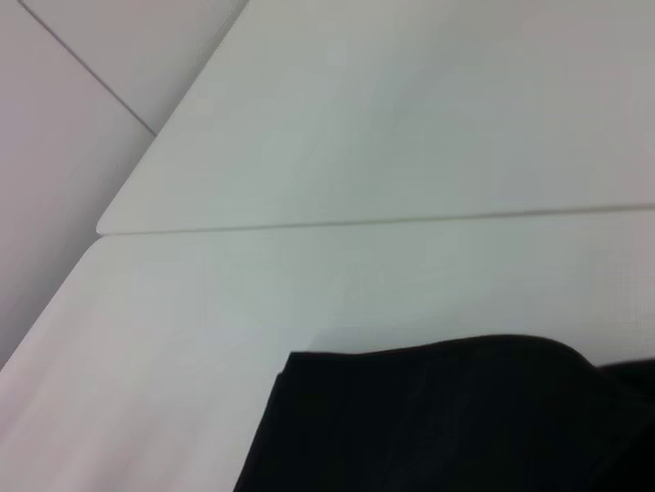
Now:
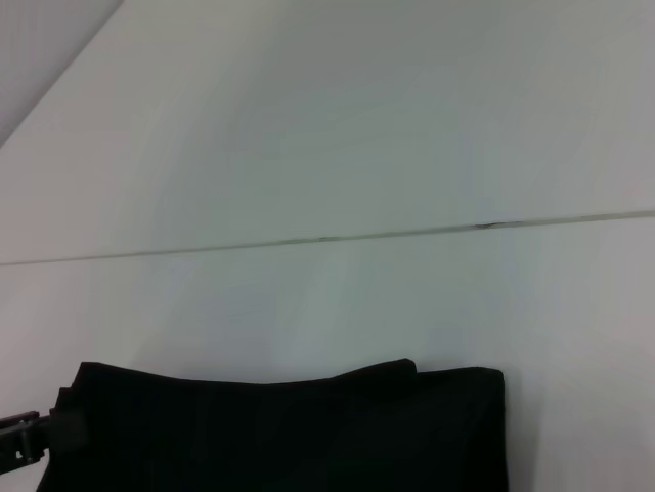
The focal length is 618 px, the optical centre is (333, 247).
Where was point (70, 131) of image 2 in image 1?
[237, 99]
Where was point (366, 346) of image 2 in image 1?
[601, 339]
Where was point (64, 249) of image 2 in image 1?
[246, 218]
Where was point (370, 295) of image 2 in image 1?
[600, 281]
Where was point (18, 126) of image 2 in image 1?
[185, 94]
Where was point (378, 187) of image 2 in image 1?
[595, 156]
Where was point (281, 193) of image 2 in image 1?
[475, 162]
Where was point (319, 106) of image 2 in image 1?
[511, 64]
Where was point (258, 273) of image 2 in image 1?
[457, 250]
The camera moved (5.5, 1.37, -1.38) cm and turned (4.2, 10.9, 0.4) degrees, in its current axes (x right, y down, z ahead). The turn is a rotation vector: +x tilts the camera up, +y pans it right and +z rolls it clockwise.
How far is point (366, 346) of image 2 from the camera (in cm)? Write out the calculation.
Match in image 1: (601, 339)
Lens distortion: small
With the camera's turn undone = (601, 339) rotated by (-4.2, -10.9, -0.4) degrees = (474, 378)
Parallax in x = 474 - 366 = 108 px
Pixels from centre = 474 - 333 = 141 px
Depth = (focal length · move right - pixels from centre · move ahead) / parallax = (618 · 5.5 - 141 · (-1.38)) / 108 = (3399 - (-194.58)) / 108 = 3593.58 / 108 = 33.3 cm
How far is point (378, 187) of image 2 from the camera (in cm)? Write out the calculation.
Match in image 1: (595, 156)
Lens distortion: small
With the camera's turn undone = (595, 156) rotated by (-4.2, -10.9, -0.4) degrees = (463, 205)
Parallax in x = 463 - 378 = 85 px
Pixels from centre = 463 - 333 = 130 px
Depth = (focal length · move right - pixels from centre · move ahead) / parallax = (618 · 5.5 - 130 · (-1.38)) / 85 = (3399 - (-179.4)) / 85 = 3578.4 / 85 = 42.1 cm
